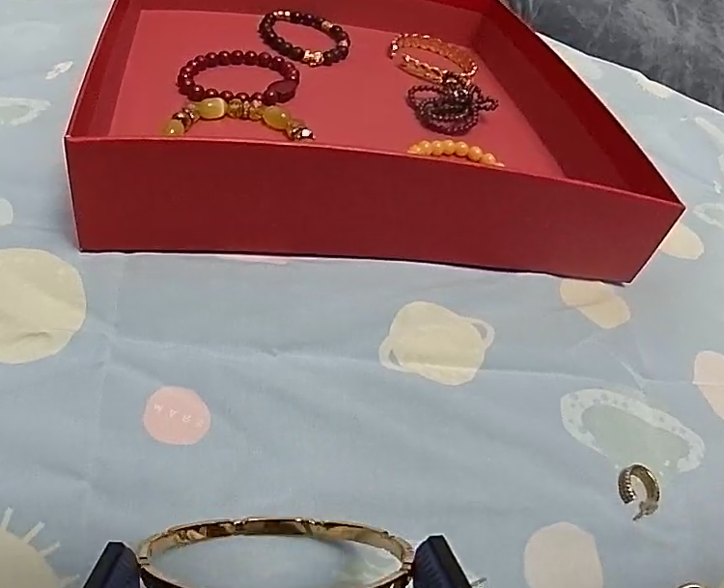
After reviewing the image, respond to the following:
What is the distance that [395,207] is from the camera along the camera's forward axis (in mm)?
207

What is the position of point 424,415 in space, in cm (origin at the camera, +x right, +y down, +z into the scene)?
(2.0, 3.8, 18.5)

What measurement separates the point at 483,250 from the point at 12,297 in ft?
0.57

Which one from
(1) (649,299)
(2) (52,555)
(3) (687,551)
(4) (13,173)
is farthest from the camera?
(1) (649,299)

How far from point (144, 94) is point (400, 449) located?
0.692 feet

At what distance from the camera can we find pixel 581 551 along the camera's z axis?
16.8cm

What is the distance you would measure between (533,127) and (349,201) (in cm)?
19.3

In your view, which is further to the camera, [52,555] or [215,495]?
[215,495]

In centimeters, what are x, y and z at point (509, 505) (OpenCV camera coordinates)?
(4.7, 6.3, 17.2)

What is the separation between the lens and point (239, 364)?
0.589 feet

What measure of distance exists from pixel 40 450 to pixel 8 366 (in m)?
0.03

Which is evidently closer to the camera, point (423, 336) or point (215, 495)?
point (215, 495)

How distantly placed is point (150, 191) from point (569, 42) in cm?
92.6

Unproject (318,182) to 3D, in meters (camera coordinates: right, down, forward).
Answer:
(-0.014, -0.036, 0.192)

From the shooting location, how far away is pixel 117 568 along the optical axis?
0.317 feet

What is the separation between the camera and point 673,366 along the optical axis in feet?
0.78

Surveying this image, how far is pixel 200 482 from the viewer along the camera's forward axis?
15.1 centimetres

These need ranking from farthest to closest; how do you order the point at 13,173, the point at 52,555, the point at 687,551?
the point at 13,173
the point at 687,551
the point at 52,555

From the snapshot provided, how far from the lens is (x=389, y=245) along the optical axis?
0.22 meters

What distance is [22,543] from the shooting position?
0.409 ft

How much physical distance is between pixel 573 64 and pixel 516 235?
326 millimetres

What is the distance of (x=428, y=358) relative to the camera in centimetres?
20.1

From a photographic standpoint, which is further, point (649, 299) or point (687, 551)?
point (649, 299)
